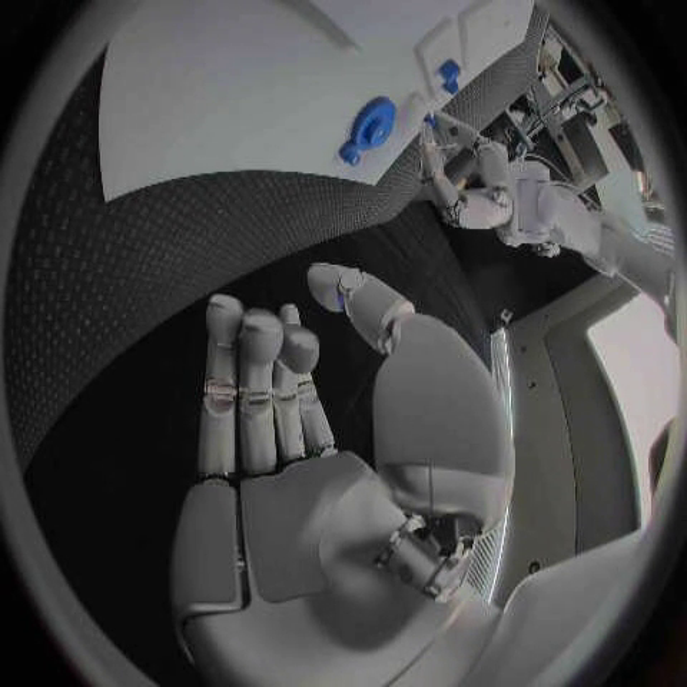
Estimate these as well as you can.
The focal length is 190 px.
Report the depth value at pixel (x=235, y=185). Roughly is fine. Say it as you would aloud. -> One hundred thirty-four millimetres
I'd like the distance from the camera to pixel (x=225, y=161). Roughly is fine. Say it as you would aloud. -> One hundred two millimetres
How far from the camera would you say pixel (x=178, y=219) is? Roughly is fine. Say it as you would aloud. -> One hundred thirteen millimetres
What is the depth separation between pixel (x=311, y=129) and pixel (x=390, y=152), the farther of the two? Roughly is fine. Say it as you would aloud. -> One hundred fourteen millimetres
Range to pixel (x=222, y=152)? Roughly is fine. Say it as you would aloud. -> Ninety-five millimetres
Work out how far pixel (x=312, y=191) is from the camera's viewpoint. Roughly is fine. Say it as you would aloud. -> Two hundred twenty millimetres
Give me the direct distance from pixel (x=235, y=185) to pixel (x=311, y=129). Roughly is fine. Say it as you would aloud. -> Seventy-eight millimetres
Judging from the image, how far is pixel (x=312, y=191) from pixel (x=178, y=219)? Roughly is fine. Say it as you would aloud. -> One hundred sixty-four millimetres
